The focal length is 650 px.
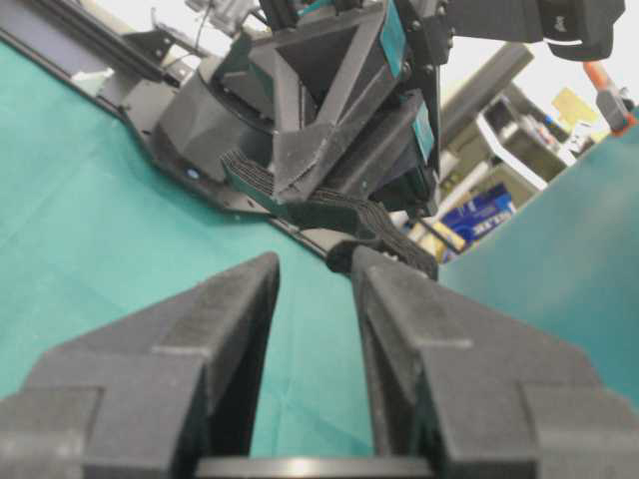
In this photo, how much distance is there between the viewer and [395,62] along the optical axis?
20.7 cm

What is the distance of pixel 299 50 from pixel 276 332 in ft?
1.42

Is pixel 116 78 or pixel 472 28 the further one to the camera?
pixel 116 78

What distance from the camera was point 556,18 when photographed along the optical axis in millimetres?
259

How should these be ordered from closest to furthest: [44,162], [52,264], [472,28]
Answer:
[472,28]
[52,264]
[44,162]

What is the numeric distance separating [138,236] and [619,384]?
45.1cm

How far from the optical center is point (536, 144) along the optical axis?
8.814 feet

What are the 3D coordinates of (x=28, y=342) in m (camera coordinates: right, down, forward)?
(-0.187, 0.060, 0.420)

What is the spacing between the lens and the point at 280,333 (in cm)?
62.1

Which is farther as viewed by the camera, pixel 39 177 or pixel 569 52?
pixel 39 177

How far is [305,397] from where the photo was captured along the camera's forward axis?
22.61 inches

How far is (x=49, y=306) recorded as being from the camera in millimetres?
453

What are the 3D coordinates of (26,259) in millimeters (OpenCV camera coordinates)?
(-211, 7, 471)

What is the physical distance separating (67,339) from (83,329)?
17 mm

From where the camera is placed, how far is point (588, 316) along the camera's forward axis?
2.178 feet

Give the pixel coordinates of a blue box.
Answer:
(481, 212)

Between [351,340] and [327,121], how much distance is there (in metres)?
0.54

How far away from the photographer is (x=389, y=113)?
0.720 ft
